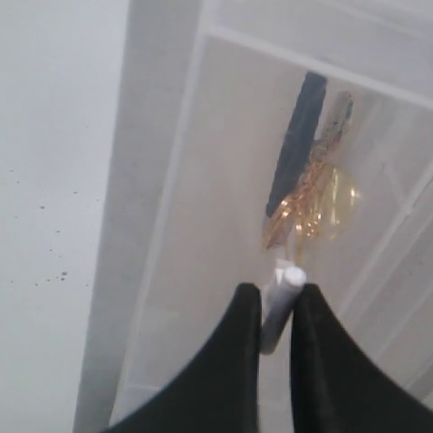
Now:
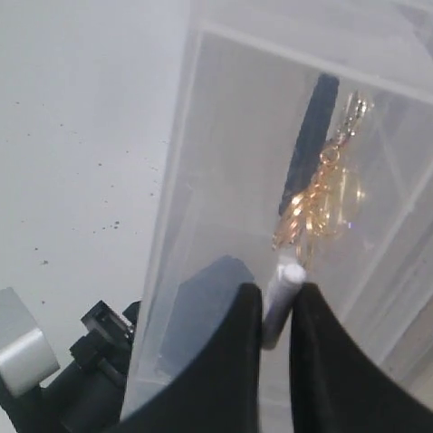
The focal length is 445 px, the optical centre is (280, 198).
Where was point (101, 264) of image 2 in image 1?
[45, 319]
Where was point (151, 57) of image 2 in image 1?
[103, 86]
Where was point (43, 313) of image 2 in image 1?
out of view
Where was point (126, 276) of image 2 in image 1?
[75, 333]
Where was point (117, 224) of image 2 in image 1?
[64, 275]
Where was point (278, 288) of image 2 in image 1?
moved
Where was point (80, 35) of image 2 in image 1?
[17, 60]
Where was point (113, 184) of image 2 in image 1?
[59, 230]
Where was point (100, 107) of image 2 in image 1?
[42, 143]
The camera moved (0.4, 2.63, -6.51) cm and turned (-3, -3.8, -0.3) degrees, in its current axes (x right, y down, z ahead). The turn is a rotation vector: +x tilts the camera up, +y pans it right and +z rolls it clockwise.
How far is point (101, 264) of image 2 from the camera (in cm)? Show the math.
Match in image 1: (45, 319)
Lens distortion: small
Corrected for the turn = (45, 319) rotated by (3, 3.8, 0.3) degrees = (84, 290)
Parallax in y = 290 - 264 = 26 px
Pixels from centre = 290 - 198 = 92 px
Depth = (focal length · move down - pixels from centre · move ahead) / parallax = (445 · 2.63 - 92 · (-6.51)) / 26 = (1170.35 - (-598.92)) / 26 = 1769.27 / 26 = 68.0 cm
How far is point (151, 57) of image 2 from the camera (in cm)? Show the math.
Match in image 1: (103, 86)
Lens distortion: small
Corrected for the turn = (103, 86) rotated by (3, 3.8, 0.3) degrees = (135, 63)
Parallax in x = 135 - 151 = -16 px
Pixels from centre = 135 - 280 = -145 px
Depth = (focal length · move right - pixels from centre · move ahead) / parallax = (445 · 0.4 - (-145) · (-6.51)) / (-16) = (178 - 943.95) / (-16) = -765.95 / (-16) = 47.9 cm
